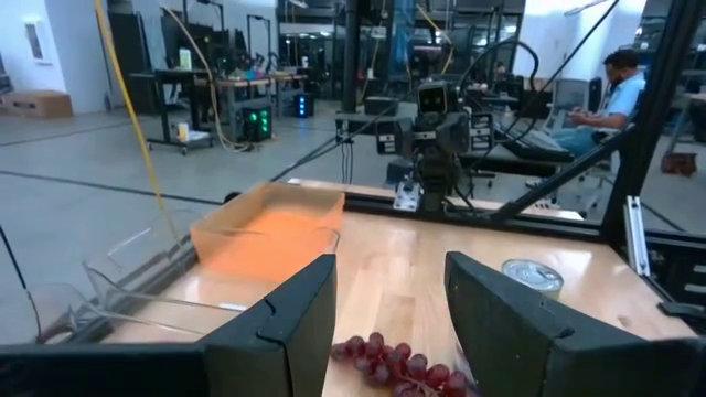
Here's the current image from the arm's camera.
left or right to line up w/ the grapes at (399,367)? right
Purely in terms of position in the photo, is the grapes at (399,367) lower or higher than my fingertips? lower
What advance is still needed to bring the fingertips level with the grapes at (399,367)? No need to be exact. 18 cm
